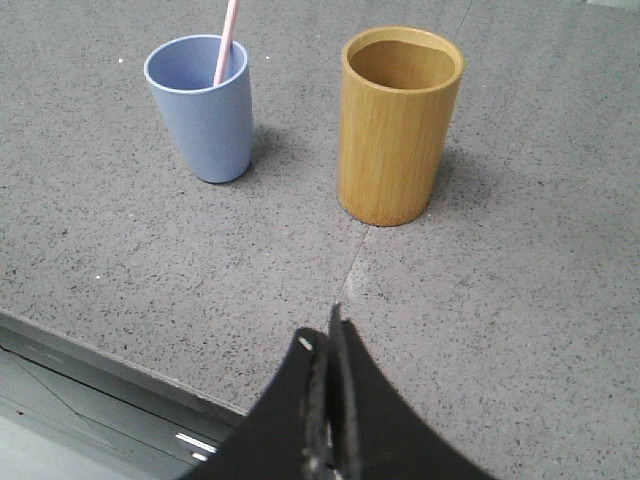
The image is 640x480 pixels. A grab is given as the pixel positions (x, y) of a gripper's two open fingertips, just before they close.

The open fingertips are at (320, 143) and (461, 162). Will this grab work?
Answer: No

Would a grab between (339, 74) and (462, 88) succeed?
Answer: Yes

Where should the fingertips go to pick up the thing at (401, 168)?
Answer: [[335, 89], [462, 100]]

